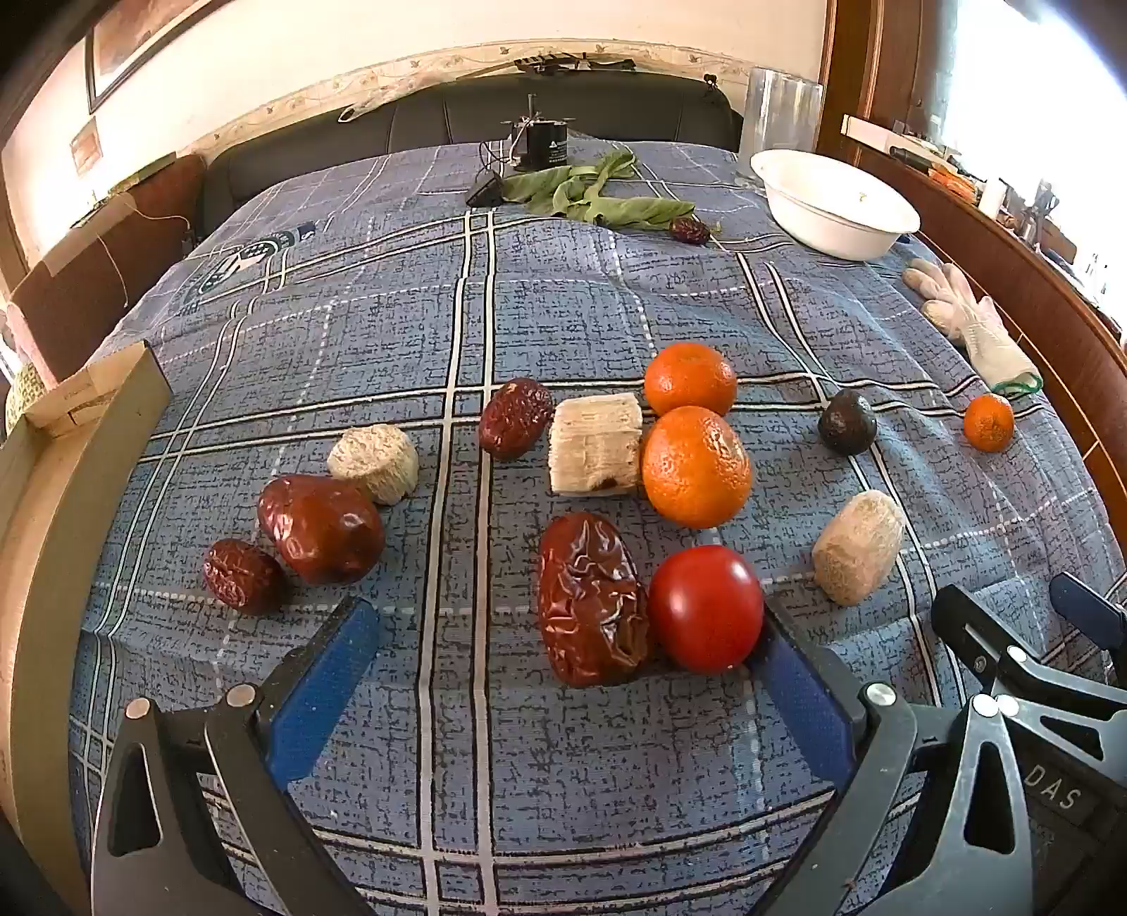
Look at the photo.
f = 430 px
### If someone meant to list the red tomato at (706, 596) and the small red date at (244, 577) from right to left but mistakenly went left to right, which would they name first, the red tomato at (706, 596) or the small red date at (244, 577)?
the small red date

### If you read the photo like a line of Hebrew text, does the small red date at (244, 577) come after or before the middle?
after

